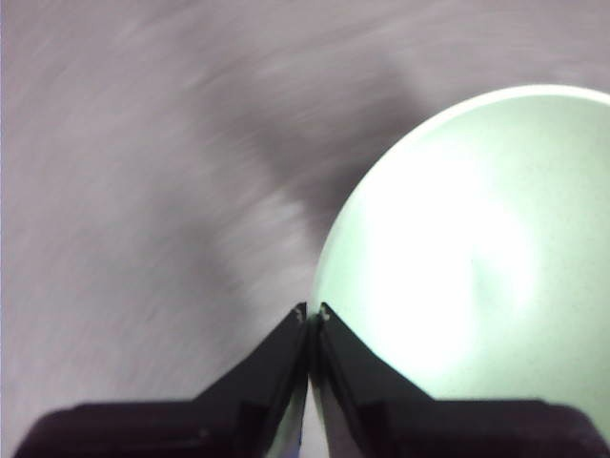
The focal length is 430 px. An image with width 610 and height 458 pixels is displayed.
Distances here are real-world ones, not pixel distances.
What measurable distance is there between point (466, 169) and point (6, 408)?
0.400 m

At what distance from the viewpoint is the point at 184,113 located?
0.406 m

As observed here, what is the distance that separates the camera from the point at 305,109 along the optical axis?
0.407 m

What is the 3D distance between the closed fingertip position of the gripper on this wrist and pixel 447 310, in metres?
0.069

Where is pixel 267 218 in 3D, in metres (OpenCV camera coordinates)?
(-0.040, -0.010, 0.384)

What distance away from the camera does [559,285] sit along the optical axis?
0.171 m

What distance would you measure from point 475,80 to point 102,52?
35.7 cm

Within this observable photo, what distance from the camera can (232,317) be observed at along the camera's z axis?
36.7 centimetres

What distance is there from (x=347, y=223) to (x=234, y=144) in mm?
277

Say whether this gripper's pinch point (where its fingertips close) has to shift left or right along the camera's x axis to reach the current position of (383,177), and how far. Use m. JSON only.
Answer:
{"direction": "right", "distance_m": 0.025}

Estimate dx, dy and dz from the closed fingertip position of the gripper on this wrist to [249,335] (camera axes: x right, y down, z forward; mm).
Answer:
(-53, 62, 231)

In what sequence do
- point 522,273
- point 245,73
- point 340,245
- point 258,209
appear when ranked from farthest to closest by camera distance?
point 245,73, point 258,209, point 522,273, point 340,245

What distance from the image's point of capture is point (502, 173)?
16.1 centimetres

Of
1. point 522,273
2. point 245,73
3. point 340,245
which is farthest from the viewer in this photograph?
point 245,73

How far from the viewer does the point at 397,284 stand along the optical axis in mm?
166

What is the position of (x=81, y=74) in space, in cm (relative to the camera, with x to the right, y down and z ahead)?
(-22.0, -14.7, 41.4)

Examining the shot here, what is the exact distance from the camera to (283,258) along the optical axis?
377 millimetres

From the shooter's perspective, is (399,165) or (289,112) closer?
(399,165)

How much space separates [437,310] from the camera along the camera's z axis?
17.3cm

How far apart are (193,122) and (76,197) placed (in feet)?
0.406

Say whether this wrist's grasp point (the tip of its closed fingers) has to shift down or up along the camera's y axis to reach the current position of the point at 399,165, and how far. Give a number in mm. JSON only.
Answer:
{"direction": "up", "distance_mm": 49}

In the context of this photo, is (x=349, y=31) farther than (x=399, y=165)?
Yes

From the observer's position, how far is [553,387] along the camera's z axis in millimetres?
165

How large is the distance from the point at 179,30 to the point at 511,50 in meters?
0.322

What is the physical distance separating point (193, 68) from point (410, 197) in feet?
1.081

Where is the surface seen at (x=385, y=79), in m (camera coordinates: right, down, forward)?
(0.070, -0.143, 0.413)
